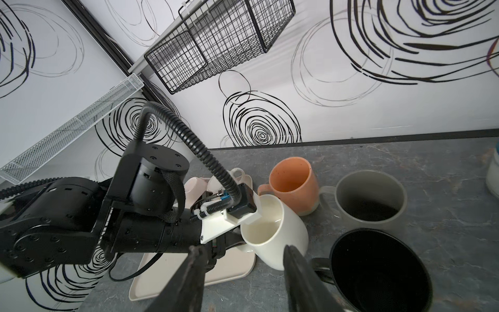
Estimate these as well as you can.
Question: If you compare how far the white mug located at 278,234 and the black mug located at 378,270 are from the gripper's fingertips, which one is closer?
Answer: white mug

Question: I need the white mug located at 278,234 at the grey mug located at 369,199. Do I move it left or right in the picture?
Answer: right

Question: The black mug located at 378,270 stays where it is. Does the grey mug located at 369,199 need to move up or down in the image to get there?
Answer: down

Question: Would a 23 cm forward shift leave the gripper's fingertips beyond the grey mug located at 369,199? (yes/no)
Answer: yes

